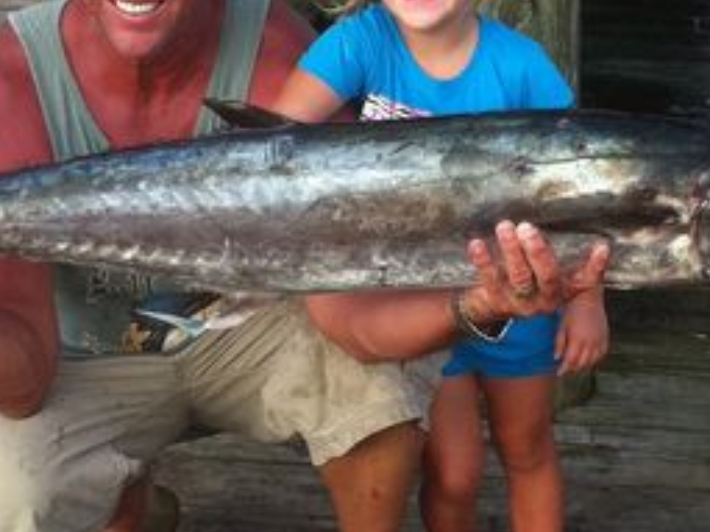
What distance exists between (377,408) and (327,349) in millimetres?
142

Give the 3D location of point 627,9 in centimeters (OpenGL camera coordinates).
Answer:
(104, 97, -642)

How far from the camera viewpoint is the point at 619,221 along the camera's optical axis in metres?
2.04

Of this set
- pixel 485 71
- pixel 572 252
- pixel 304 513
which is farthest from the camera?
pixel 304 513

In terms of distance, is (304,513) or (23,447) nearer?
(23,447)

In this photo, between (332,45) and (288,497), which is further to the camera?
(288,497)

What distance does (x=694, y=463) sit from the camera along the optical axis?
3.17 meters

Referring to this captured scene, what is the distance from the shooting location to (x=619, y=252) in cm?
204

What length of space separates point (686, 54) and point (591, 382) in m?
2.66

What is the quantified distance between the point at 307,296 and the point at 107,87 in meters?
0.46

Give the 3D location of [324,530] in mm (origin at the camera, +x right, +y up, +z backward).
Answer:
(-54, -466, -3000)

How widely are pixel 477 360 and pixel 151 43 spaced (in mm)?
654

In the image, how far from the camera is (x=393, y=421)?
2379mm

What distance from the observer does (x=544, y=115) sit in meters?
2.09

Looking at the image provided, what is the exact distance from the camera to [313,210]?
7.03ft

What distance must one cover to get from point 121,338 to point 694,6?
4.24 meters

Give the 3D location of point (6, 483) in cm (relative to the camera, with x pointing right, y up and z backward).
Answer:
(-48, -30, -240)

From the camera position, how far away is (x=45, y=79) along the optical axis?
2.51m

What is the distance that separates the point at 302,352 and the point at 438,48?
0.49m

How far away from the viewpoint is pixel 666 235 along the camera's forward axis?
6.67 feet

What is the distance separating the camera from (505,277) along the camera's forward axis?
206cm

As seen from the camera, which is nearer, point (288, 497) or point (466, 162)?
point (466, 162)

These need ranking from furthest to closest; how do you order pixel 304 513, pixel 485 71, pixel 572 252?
pixel 304 513, pixel 485 71, pixel 572 252
